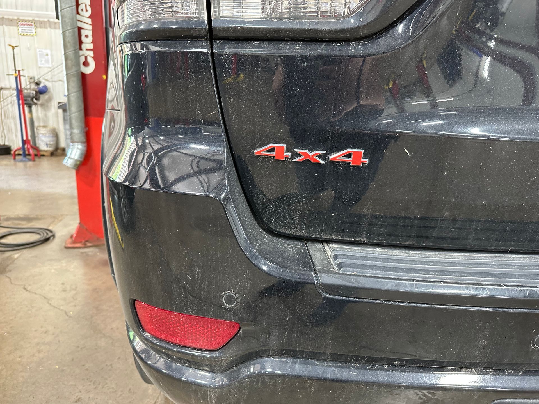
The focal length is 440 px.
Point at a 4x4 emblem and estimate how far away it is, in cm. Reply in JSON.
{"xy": [312, 155], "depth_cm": 65.3}
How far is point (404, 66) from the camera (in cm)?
62.0
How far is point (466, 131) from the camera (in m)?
0.635
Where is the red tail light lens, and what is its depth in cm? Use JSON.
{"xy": [185, 328], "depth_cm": 68.3}
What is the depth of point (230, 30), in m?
0.609
